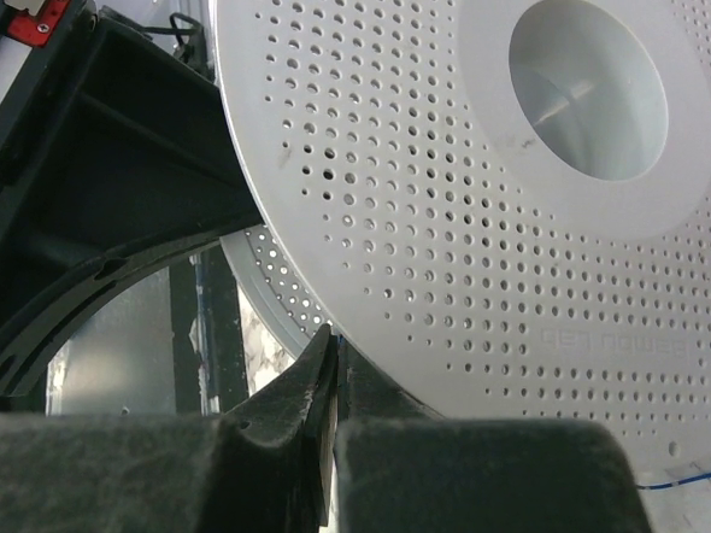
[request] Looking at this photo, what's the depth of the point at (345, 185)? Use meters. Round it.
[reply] Approximately 0.10 meters
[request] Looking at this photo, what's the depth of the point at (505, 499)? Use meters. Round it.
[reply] Approximately 0.03 meters
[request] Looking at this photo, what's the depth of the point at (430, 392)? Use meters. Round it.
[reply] Approximately 0.10 meters
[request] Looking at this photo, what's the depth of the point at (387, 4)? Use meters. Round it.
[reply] Approximately 0.11 meters
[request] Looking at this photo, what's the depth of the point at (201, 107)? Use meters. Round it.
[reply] Approximately 0.15 meters
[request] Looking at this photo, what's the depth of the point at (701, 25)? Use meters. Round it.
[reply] Approximately 0.15 meters
